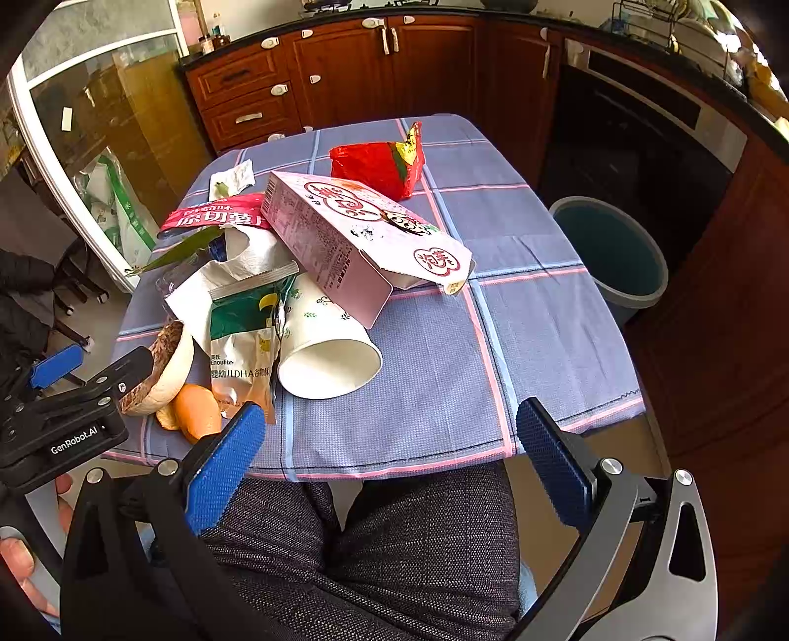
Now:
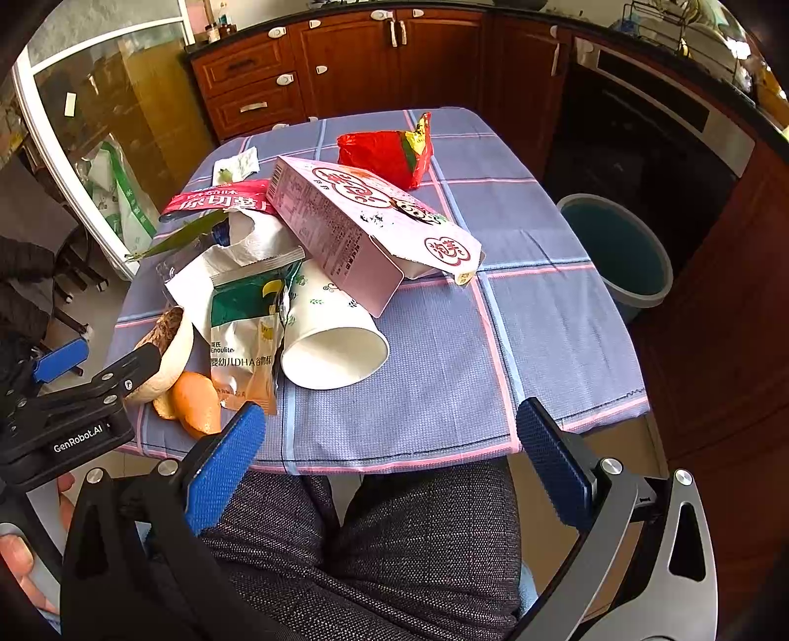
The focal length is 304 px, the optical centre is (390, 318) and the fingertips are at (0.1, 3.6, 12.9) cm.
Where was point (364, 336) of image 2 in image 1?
[358, 347]
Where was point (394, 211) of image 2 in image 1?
[384, 223]
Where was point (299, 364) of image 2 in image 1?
[296, 375]
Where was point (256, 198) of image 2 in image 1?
[251, 213]
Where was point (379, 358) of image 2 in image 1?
[373, 368]
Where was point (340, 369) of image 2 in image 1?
[335, 379]
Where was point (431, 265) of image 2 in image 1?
[420, 276]
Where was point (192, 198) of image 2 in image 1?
[188, 214]
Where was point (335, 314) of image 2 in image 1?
[328, 327]
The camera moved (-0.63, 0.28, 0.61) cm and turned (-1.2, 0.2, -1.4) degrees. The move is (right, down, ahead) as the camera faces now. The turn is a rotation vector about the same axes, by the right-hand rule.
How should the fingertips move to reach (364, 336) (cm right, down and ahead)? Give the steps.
In image 1: (358, 347)
Lens distortion: small
With the camera's turn undone = (358, 347) rotated by (1.2, -0.2, 1.4) degrees = (356, 340)
Parallax in x = 356 − 364 = -8 px, too small to triangulate
Depth by eye ≈ 20.5 cm
Right of the camera = (x − centre x) × depth ÷ focal length = (364 − 390) × 20.5 ÷ 304 = -1.8 cm
Down from the camera = (y − centre y) × depth ÷ focal length = (336 − 318) × 20.5 ÷ 304 = 1.2 cm
Offset = (right, down, depth) − fingertips = (-1.8, 1.2, 20.5) − (0.1, 3.6, 12.9) = (-1.9, -2.4, 7.6) cm
Between the fingers? no
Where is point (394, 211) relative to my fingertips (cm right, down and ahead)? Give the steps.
In image 1: (384, 223)
Lens distortion: small
With the camera's turn undone = (384, 223) rotated by (1.2, -0.2, 1.4) degrees = (385, 216)
Parallax in x = 385 − 394 = -9 px, too small to triangulate
Depth by eye ≈ 21.7 cm
Right of the camera ≈ 0.2 cm
Down from the camera ≈ -8.0 cm
Offset = (right, down, depth) − fingertips = (0.2, -8.0, 21.7) − (0.1, 3.6, 12.9) = (0.1, -11.6, 8.8) cm
Between the fingers? no
